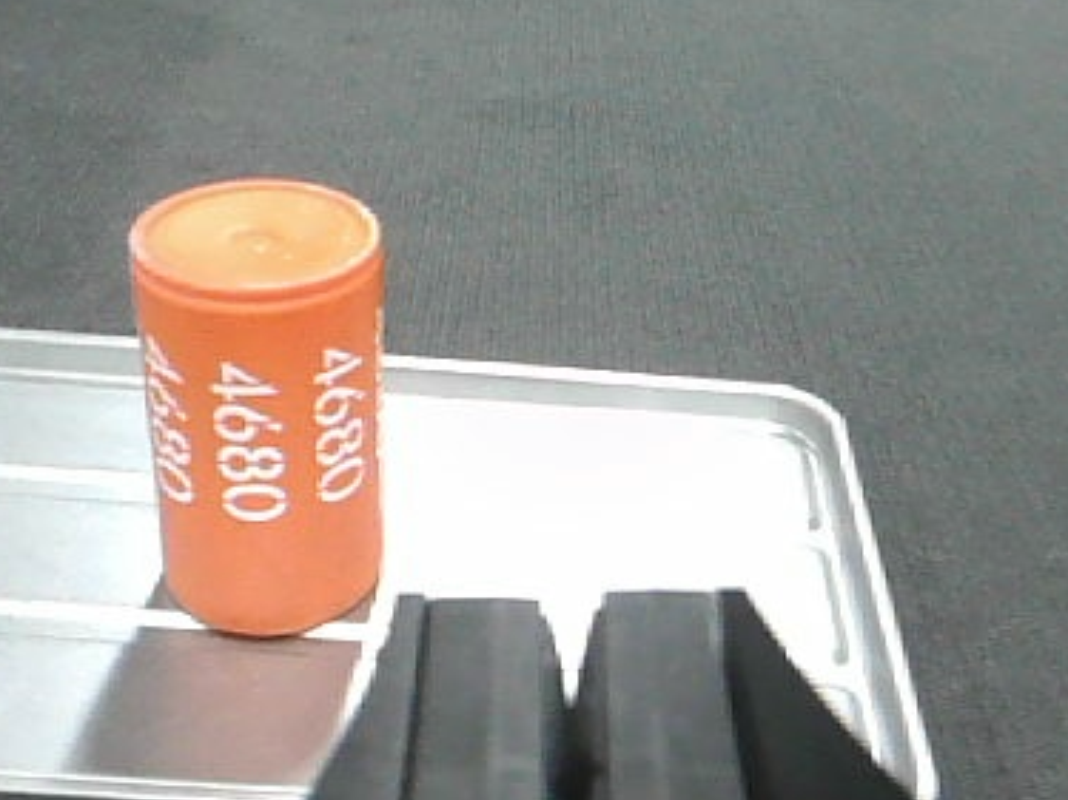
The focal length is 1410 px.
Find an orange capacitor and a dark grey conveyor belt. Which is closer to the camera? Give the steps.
Orange capacitor: pixel (257, 408), depth ≈ 25.6 cm
Dark grey conveyor belt: pixel (841, 95), depth ≈ 57.1 cm
Depths: 25.6 < 57.1
Closer to the camera: orange capacitor
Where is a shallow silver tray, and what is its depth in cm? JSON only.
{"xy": [613, 468], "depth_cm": 34.0}
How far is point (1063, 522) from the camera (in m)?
0.34
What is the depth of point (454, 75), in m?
0.56
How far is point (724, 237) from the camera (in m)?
0.46
